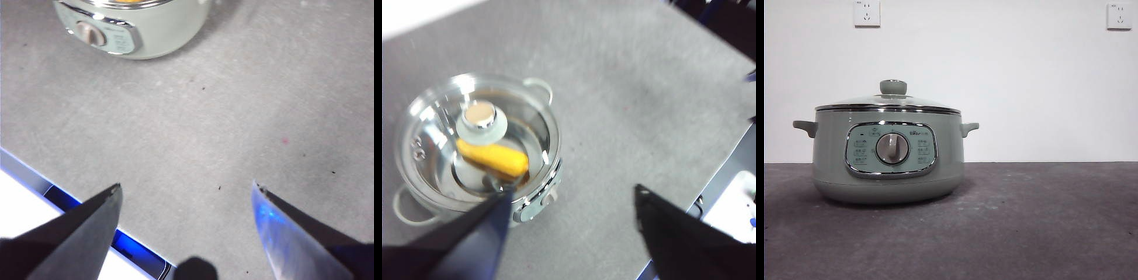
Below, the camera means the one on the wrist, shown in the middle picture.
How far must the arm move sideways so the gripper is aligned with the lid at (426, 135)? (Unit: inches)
It comes to 9.1 inches to the left.

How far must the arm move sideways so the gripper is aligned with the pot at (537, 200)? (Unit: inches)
It comes to 2.2 inches to the left.

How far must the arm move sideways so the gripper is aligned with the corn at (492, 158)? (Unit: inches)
It comes to 5.6 inches to the left.

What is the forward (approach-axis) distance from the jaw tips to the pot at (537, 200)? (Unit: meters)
Approx. 0.234 meters.

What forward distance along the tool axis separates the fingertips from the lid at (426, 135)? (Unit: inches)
About 11.1 inches, forward only.

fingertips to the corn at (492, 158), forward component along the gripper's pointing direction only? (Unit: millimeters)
Close to 310 millimeters.

